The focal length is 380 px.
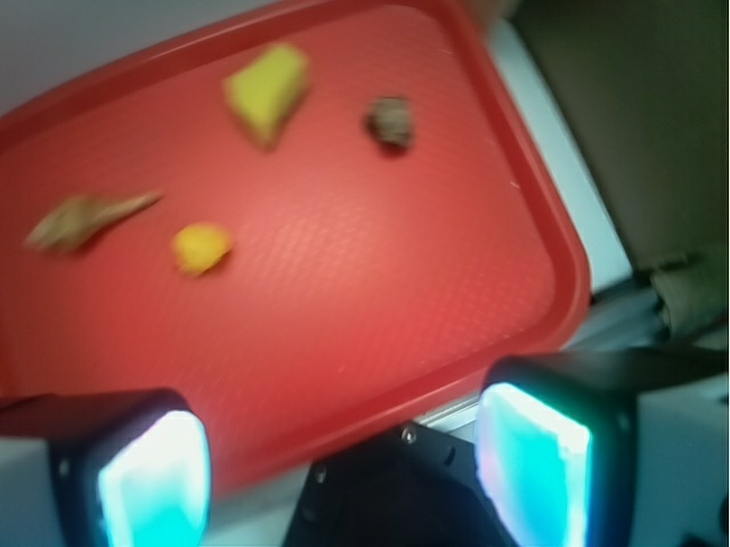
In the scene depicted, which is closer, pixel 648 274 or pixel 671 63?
pixel 671 63

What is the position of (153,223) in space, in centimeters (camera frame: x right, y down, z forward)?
(-13.5, -3.8, 25.9)

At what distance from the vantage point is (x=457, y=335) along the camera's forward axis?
0.848 feet

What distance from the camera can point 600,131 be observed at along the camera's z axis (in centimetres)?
26.0

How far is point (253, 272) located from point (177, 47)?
175mm

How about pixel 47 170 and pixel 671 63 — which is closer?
pixel 671 63

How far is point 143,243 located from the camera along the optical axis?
257 millimetres

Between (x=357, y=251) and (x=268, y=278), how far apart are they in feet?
0.21

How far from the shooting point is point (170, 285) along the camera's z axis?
255 millimetres

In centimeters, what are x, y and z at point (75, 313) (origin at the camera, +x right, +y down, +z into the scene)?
(-18.8, 2.4, 25.1)

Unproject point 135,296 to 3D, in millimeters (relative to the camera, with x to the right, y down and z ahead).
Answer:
(-145, 12, 253)

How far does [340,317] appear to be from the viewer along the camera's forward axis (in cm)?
25.7

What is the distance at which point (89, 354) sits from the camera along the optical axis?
0.816 ft

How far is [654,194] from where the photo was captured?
0.789ft

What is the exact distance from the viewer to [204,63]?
0.896 feet

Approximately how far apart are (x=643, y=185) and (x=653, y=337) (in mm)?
110

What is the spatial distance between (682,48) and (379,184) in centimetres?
19.7

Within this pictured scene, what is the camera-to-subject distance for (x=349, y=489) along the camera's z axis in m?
0.23

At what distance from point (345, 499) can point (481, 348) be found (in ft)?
0.44

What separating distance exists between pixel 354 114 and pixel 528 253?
0.16m
